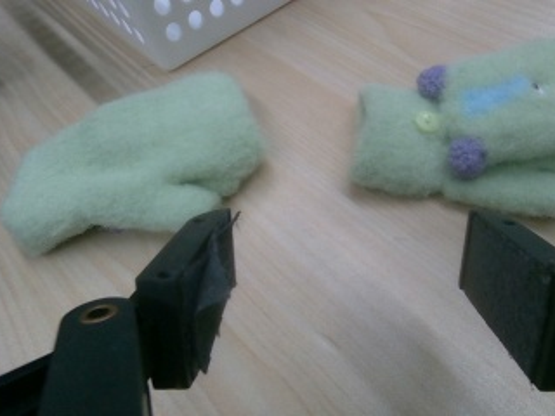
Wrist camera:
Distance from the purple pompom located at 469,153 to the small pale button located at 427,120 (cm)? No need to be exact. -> About 3 centimetres.
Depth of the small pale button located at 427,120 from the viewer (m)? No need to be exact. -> About 0.16 metres from the camera.
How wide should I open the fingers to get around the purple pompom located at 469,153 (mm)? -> I'd put it at 14 millimetres.
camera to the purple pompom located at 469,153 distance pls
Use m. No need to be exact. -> The purple pompom located at 469,153 sits about 0.15 metres away.
